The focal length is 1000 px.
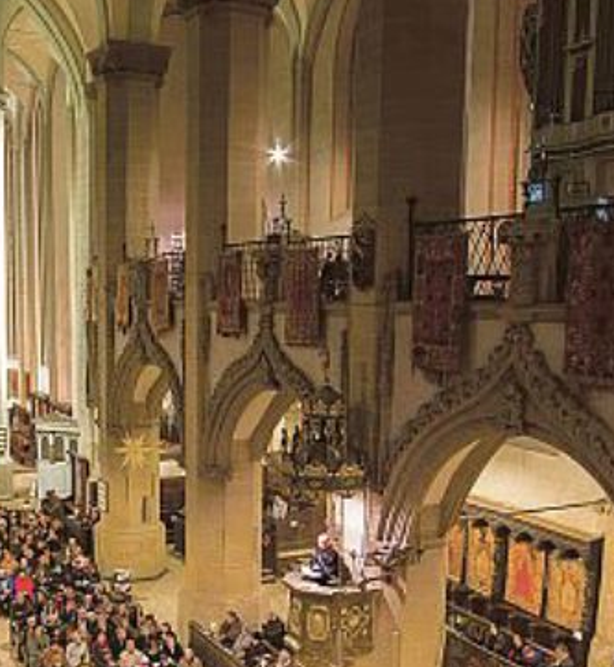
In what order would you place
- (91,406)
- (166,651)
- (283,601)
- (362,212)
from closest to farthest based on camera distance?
(362,212), (166,651), (283,601), (91,406)

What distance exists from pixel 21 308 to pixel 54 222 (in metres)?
5.10

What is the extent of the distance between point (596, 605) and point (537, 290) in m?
7.74

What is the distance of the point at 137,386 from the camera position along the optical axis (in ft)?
66.7

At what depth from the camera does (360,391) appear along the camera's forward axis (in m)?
12.5

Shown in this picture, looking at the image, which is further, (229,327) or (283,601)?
(283,601)

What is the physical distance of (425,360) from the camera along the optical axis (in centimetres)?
1148

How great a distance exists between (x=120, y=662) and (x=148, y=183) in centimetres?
1083

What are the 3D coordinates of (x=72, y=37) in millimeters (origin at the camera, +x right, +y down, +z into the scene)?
(-5524, -6860, 23997)

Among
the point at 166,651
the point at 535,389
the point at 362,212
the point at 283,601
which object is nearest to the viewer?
the point at 535,389

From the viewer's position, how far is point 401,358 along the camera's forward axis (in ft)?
39.6

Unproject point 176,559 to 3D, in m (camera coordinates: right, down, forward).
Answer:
(-3.02, 5.24, 22.59)

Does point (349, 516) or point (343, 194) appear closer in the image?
point (349, 516)

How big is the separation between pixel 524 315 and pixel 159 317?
32.3ft

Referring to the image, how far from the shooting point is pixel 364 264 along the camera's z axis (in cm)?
1238

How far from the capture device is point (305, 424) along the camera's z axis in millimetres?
10888

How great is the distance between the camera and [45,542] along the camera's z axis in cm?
2059

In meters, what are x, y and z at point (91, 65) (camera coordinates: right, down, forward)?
(-4.53, -5.54, 21.34)

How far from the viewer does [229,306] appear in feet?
51.6

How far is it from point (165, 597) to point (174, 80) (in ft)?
42.8

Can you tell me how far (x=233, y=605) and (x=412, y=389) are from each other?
6.75 meters

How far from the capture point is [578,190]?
11.3 meters

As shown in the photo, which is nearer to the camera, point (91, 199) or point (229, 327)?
point (229, 327)
